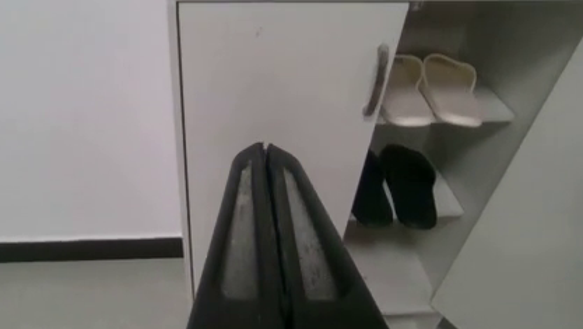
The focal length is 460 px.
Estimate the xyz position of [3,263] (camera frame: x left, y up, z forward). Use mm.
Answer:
(794, -274, 1156)

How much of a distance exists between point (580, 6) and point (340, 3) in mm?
367

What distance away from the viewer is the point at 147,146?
101.1 centimetres

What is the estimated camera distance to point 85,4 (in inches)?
31.12

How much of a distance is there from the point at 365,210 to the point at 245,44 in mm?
485

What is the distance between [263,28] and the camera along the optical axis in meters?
0.549

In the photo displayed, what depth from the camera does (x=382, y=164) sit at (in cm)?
105.1

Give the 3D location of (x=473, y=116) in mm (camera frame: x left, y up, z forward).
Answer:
(-286, 75, 779)

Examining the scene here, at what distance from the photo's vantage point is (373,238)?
3.898 ft

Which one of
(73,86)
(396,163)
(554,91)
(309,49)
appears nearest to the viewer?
(309,49)

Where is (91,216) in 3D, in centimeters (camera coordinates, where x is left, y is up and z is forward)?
(51.8, -13.3, 112.4)

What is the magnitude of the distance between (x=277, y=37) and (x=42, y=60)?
0.541m

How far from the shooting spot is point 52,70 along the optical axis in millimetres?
853

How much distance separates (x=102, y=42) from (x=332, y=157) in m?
0.489

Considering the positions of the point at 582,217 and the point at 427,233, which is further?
the point at 427,233

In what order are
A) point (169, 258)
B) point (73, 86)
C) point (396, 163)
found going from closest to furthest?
point (73, 86) < point (396, 163) < point (169, 258)

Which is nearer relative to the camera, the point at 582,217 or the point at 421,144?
the point at 582,217

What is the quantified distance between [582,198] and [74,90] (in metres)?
0.910

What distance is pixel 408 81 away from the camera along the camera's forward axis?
835 mm

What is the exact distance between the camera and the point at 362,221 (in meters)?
0.902

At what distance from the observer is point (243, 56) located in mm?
566

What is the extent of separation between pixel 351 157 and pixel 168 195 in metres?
0.573
